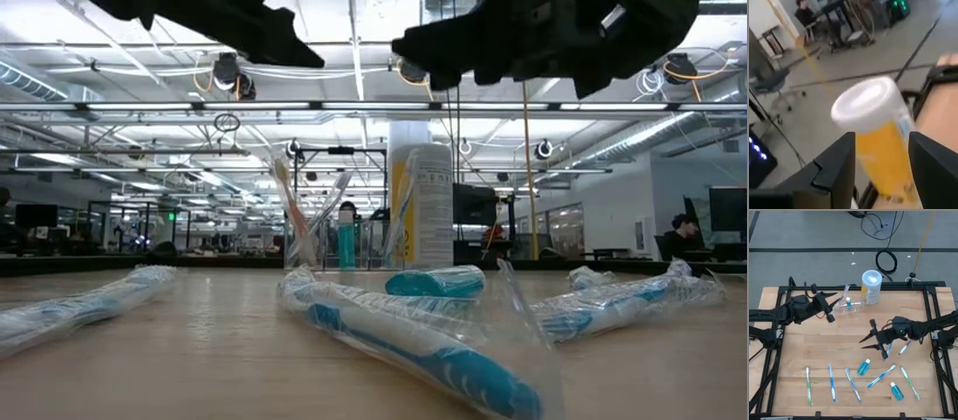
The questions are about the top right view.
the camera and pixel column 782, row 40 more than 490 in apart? no
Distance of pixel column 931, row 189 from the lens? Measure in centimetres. 8.0 cm
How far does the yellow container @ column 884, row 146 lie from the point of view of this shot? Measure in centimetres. 32.5 cm
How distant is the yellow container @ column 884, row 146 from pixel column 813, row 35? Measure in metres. 5.036 m
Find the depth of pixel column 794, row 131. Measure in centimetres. 288.0 cm
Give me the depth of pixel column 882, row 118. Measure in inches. 12.1 in
